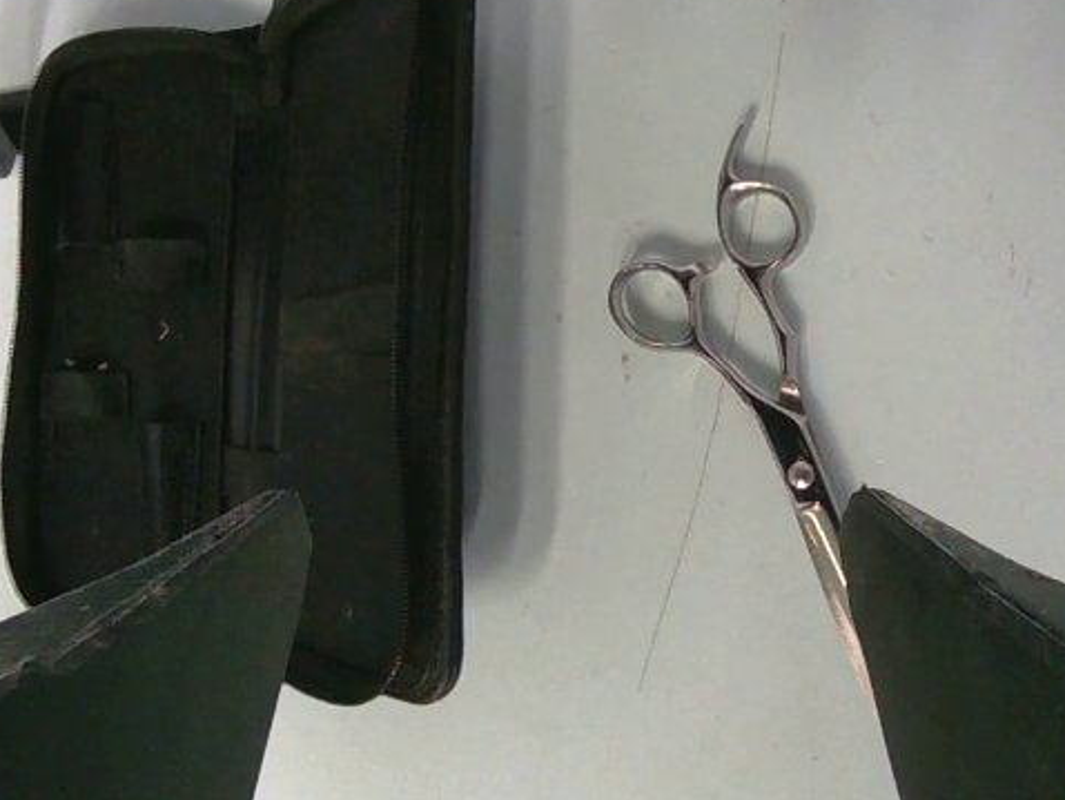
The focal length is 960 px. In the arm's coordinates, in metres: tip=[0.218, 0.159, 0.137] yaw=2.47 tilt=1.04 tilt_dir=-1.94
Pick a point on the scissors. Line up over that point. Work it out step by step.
Scissors: pixel (780, 415)
Going straight down, the gripper lands at: (777, 495)
Error right in the picture ≈ 0.002 m
Error up in the picture ≈ 0.021 m
Picture right, in the arm's axes = (cos(yaw), sin(yaw)) = (cos(2.47), sin(2.47)) = (-0.783, 0.622)
Picture up, in the arm's axes = (-sin(yaw), cos(yaw)) = (-0.622, -0.783)
Move = error right × picture right + error up × picture up = 0.002 × (-0.783, 0.622) + 0.021 × (-0.622, -0.783) = (-0.015, -0.015) m
Target = tip + move = (0.218, 0.159) + (-0.015, -0.015) = (0.203, 0.144) m
Length of the move = √((-0.015)² + (-0.015)²) = 0.021 m
Lined up to begin with (within 0.02 m)? 0.021 ≥ 0.02, so no
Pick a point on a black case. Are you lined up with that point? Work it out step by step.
Black case: pixel (237, 348)
Going straight down, the gripper lands at: (777, 495)
Error right in the picture ≈ -0.185 m
Error up in the picture ≈ 0.050 m
Picture right, in the arm's axes = (cos(yaw), sin(yaw)) = (cos(2.47), sin(2.47)) = (-0.783, 0.622)
Picture up, in the arm's axes = (-sin(yaw), cos(yaw)) = (-0.622, -0.783)
Move = error right × picture right + error up × picture up = -0.185 × (-0.783, 0.622) + 0.050 × (-0.622, -0.783) = (0.114, -0.154) m
Target = tip + move = (0.218, 0.159) + (0.114, -0.154) = (0.332, 0.005) m
Length of the move = √(0.114² + (-0.154)²) = 0.192 m
Lined up (within 0.02 m)? 0.192 ≥ 0.02, so no
